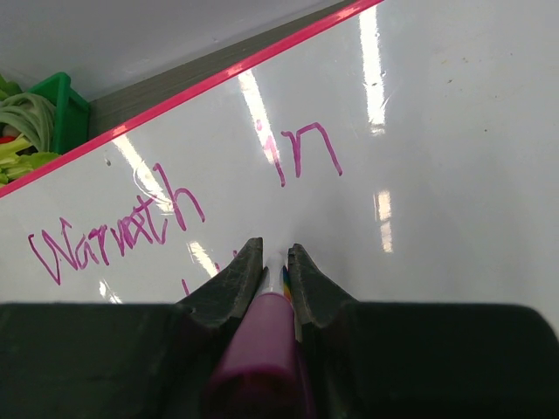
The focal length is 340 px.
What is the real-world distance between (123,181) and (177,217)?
0.042 meters

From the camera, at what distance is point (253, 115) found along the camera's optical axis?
19.7cm

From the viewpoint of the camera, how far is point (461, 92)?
17.8 centimetres

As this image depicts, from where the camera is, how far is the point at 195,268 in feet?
0.721

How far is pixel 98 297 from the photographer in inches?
9.27

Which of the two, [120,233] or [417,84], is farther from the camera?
[120,233]

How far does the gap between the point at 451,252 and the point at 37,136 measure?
515mm

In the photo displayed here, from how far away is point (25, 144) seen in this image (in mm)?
454

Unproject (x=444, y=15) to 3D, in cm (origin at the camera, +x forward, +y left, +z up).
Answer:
(17.3, -8.3, 9.9)

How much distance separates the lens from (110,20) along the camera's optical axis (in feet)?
1.610

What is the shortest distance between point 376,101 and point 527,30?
78mm

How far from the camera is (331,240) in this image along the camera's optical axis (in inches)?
7.95

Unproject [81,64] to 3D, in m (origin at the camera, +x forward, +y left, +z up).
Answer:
(0.554, 0.326, 0.237)

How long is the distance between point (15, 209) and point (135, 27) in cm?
38.6

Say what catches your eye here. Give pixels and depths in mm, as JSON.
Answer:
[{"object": "magenta marker", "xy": [261, 340], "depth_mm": 68}]

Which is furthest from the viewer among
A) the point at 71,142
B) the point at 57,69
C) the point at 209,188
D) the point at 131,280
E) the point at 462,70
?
the point at 57,69

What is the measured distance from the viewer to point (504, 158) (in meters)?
0.180

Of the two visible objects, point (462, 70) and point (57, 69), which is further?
point (57, 69)
